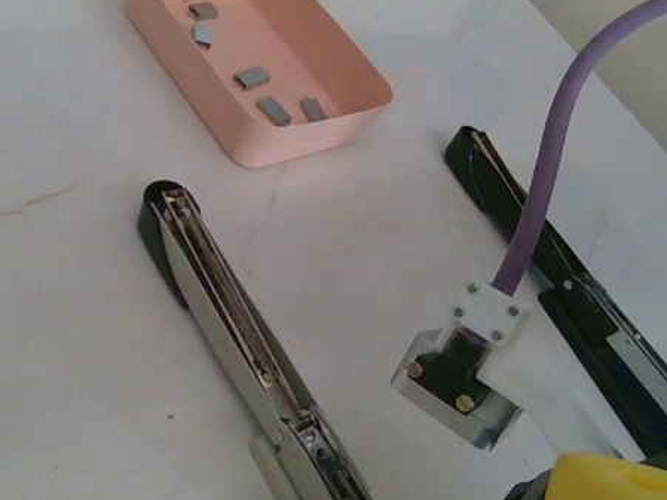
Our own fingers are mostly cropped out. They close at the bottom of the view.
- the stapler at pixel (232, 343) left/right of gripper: Left.
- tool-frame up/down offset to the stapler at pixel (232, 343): Down 7.9 cm.
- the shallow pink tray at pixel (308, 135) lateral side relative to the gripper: Right.
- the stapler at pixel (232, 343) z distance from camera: 27.4 cm.
